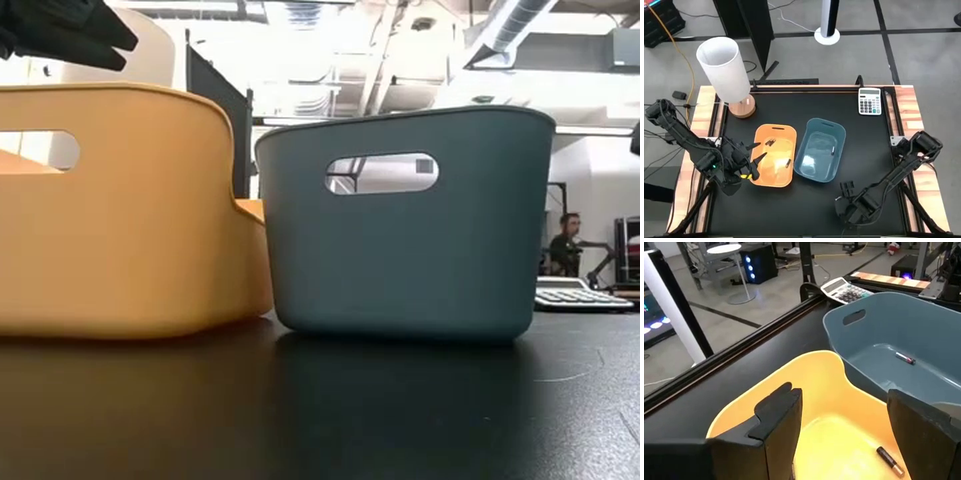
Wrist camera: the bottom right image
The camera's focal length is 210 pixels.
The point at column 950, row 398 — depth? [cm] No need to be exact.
~35 cm.
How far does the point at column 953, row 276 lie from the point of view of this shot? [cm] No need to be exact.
~54 cm.
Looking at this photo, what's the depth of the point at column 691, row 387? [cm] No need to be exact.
~50 cm.
